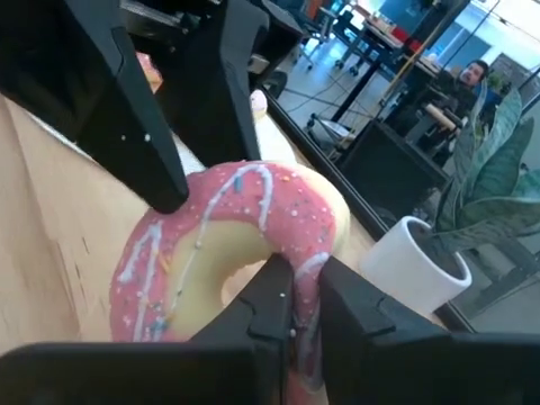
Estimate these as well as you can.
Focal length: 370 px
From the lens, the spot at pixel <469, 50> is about 12.2 feet away.
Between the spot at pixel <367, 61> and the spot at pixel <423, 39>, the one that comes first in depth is the spot at pixel <423, 39>.
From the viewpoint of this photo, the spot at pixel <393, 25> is 8.7 feet away.
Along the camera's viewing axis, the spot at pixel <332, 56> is 13.8 feet out.
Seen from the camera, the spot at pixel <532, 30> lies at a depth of 11.7 feet.
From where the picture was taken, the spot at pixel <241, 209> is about 0.3 feet away.
